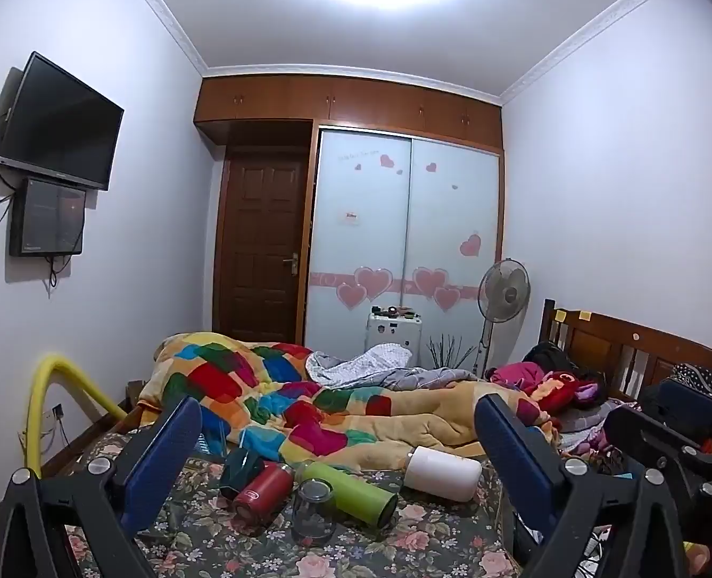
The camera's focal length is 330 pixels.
Query: In this picture, how far from the camera is the red bottle at x=262, y=494? (in cm)
Result: 43.1 centimetres
Query: What's the distance from my viewpoint to the spot at x=392, y=250? (in cm)
Result: 246.1 centimetres
Query: How much distance lies between the spot at x=410, y=39 and the white bottle at x=440, y=472, point to point? (in cm)
Result: 236.5 centimetres
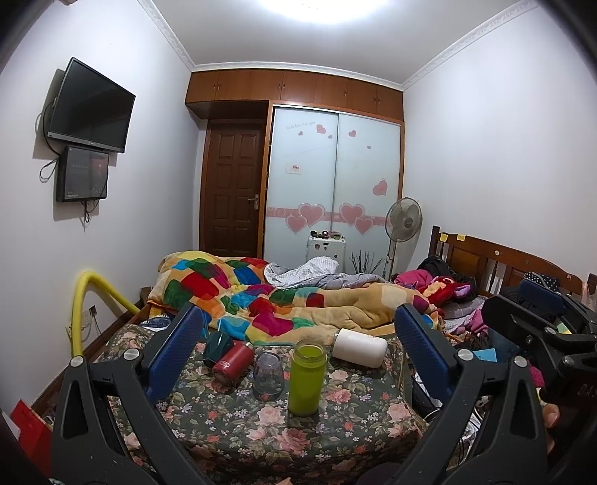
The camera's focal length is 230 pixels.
Query: In this picture, how far from the camera is the wooden bed at x=481, y=257? (in cm)
Result: 114.7 centimetres
Query: What's the distance from my viewpoint to the spot at x=328, y=106? (in cm)
Result: 219.9 centimetres
Query: How much distance lies between the wooden bed at x=481, y=257 and the spot at x=380, y=358, point to point? (in cm)
Result: 120.5 centimetres
